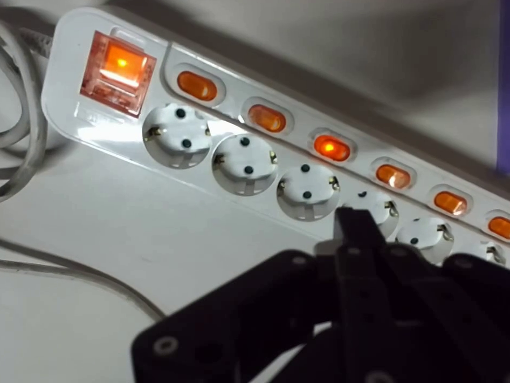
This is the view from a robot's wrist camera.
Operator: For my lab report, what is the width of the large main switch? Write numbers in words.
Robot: Three centimetres
